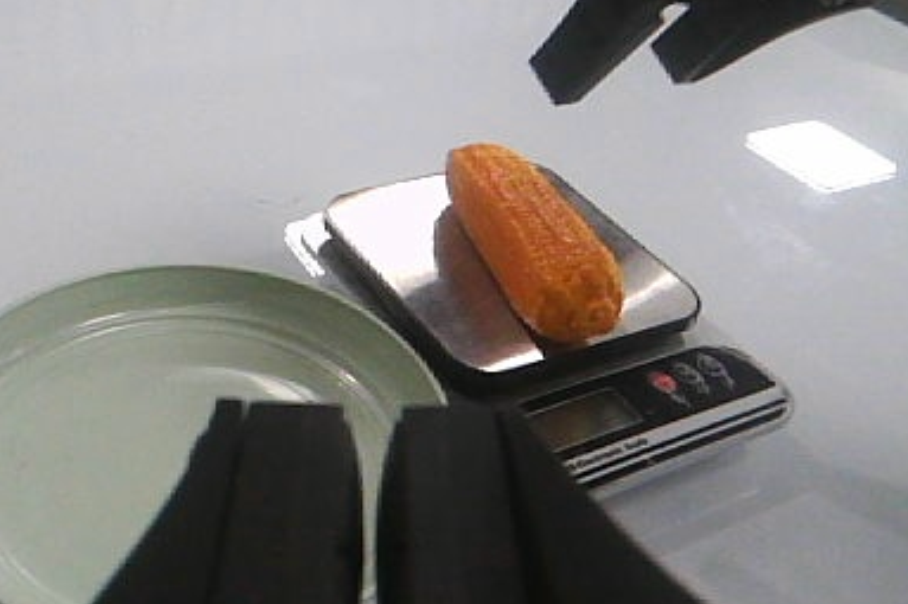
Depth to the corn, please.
Measured from the camera, the corn is 47.2 cm away.
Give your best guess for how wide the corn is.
Measured across, the corn comes to 4.6 cm.
